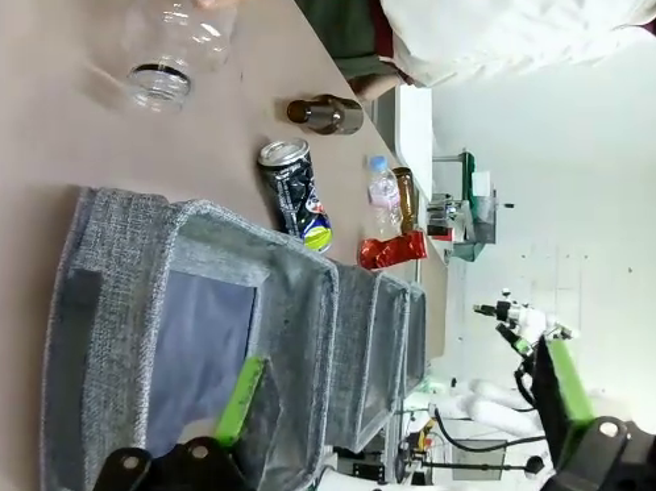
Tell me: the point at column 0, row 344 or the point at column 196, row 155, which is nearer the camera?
point at column 0, row 344
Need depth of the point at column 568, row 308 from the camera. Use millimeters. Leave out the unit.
3404
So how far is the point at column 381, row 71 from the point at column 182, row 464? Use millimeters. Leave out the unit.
793
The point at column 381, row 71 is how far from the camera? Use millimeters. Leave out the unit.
795
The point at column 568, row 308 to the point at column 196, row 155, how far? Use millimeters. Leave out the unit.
3659
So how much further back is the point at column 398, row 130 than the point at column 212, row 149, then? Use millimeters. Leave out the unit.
821
